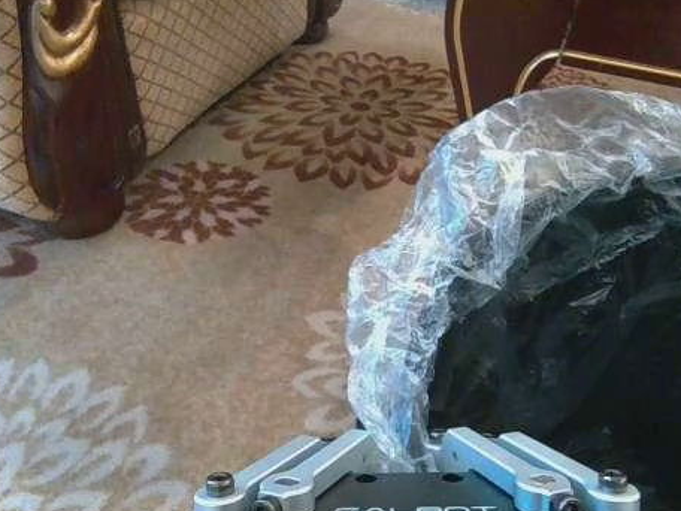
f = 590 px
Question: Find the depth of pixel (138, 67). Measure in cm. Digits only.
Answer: 83.4

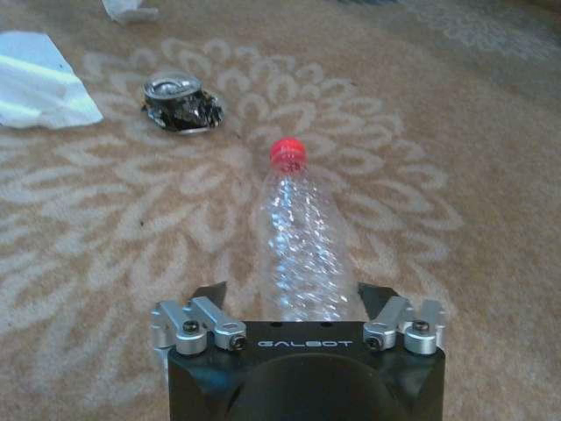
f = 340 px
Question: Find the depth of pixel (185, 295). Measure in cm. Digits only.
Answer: 25.6

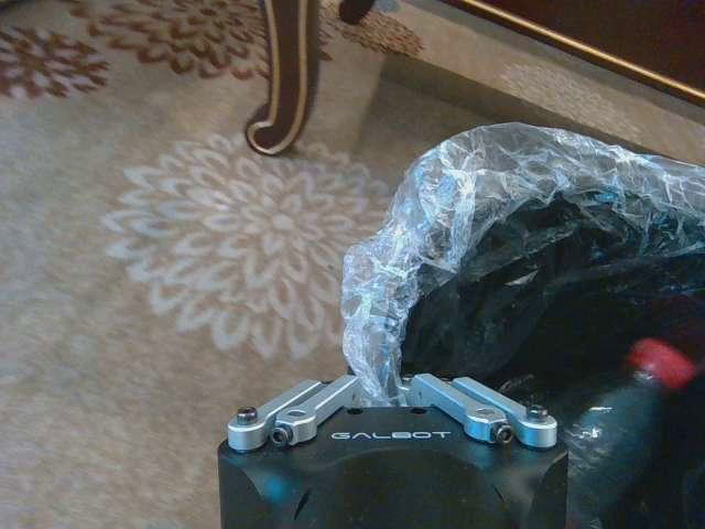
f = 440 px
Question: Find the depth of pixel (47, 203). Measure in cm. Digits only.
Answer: 55.3

